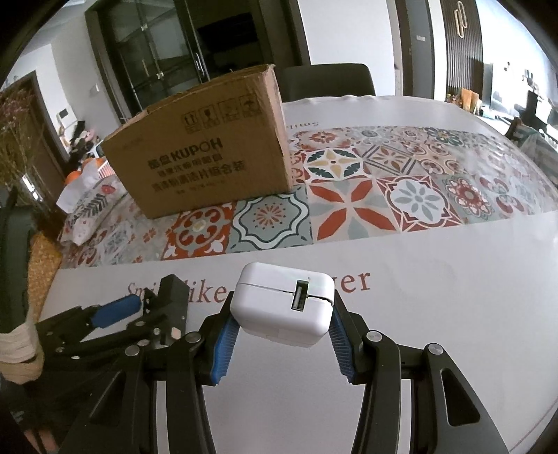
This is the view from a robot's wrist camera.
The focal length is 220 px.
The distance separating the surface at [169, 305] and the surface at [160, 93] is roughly 181.4 centimeters.
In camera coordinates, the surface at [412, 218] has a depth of 20.0 centimeters.
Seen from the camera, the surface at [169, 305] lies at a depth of 15.5 centimeters.
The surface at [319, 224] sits 22.0 centimeters from the camera.
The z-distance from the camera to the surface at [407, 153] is 28.3 centimeters.
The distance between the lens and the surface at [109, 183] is 35.4 centimeters.
